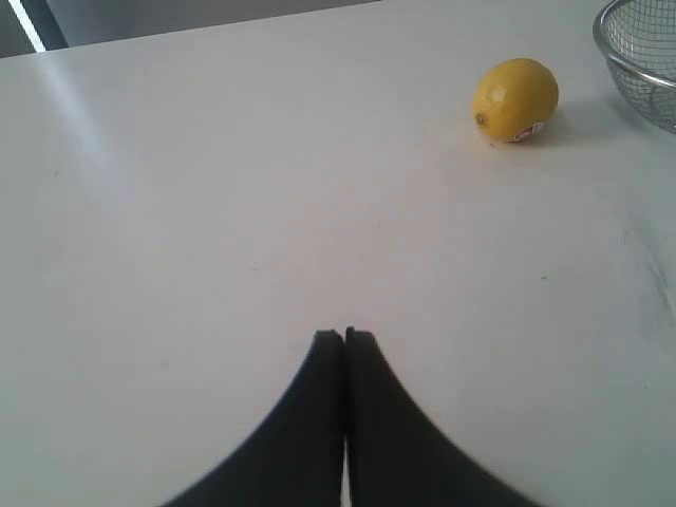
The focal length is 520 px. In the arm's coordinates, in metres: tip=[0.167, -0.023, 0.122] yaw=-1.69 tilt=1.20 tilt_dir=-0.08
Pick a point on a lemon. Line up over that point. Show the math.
Lemon: pixel (517, 100)
Where the gripper would land: below the picture
Offset right in the picture ≈ 0.116 m
Offset up in the picture ≈ 0.261 m
Picture right, in the arm's axes = (cos(yaw), sin(yaw)) = (cos(-1.69), sin(-1.69)) = (-0.119, -0.993)
Picture up, in the arm's axes = (-sin(yaw), cos(yaw)) = (0.993, -0.119)
Move = offset right * picture right + offset up * picture up = 0.116 * (-0.119, -0.993) + 0.261 * (0.993, -0.119) = (0.245, -0.146) m
Target = tip + move = (0.167, -0.023) + (0.245, -0.146) = (0.412, -0.169) m
Distance to move = sqrt(0.245^2 + (-0.146)^2) = 0.285 m
Lined up already (within 0.02 m)? 0.285 >= 0.02, so no
